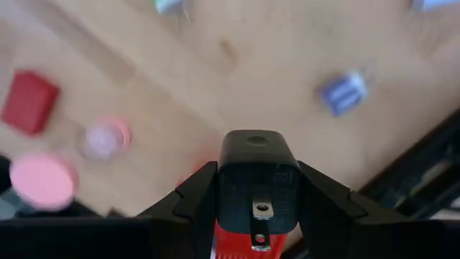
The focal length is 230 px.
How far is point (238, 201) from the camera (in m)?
0.09
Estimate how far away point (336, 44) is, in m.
0.23
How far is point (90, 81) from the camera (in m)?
0.24
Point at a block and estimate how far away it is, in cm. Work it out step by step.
Location: (32, 96)
Endpoints: (18, 129), (40, 75)
Span in the image = √((40 − 18)² + (129 − 75)²) = 58 px
Actual span ≈ 6.3 cm
Distance = focal length × actual span / span in the image = 230 × 6.3 / 58 = 25.0 cm
